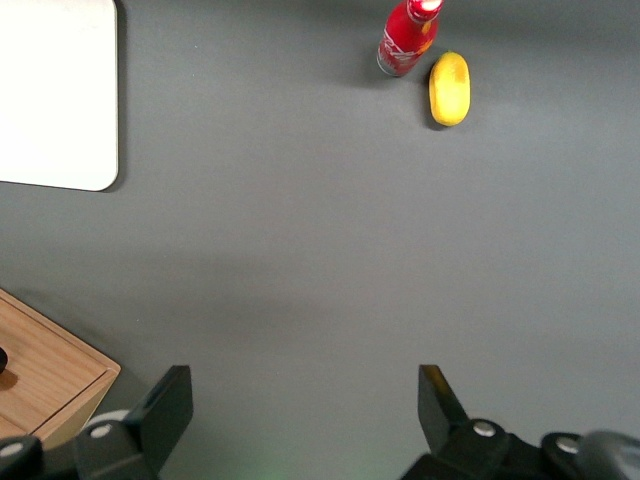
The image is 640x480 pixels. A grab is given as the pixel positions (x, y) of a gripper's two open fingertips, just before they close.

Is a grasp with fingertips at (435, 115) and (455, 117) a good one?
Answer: No

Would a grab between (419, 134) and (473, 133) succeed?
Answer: No

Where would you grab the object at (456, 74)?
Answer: [[417, 104], [473, 84]]

